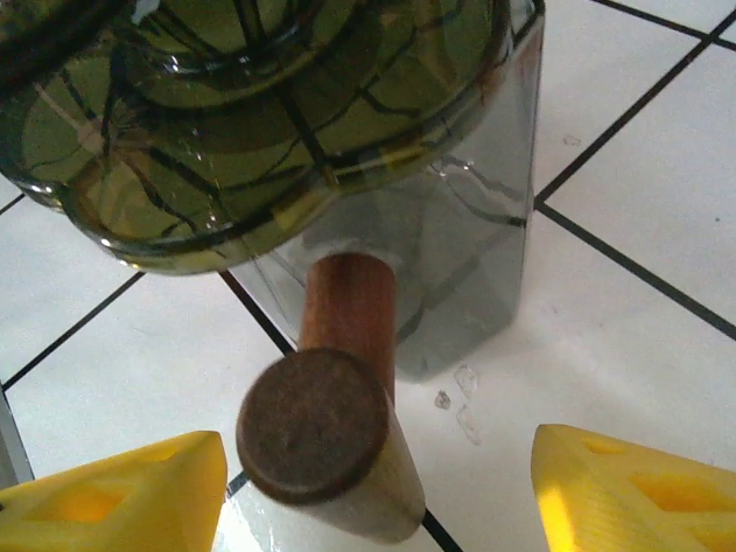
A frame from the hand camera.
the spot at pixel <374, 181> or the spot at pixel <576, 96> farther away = spot at pixel <576, 96>
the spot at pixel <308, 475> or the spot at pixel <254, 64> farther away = spot at pixel <254, 64>
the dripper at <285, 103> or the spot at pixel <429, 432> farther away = spot at pixel <429, 432>
